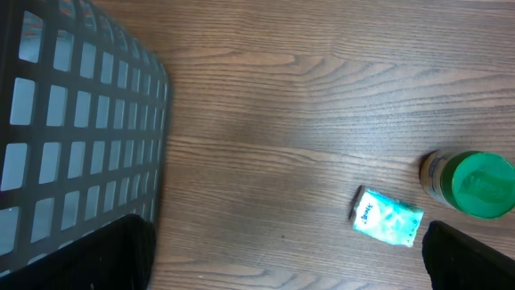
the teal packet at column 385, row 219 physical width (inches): 2
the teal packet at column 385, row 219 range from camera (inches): 14
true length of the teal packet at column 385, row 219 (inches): 3
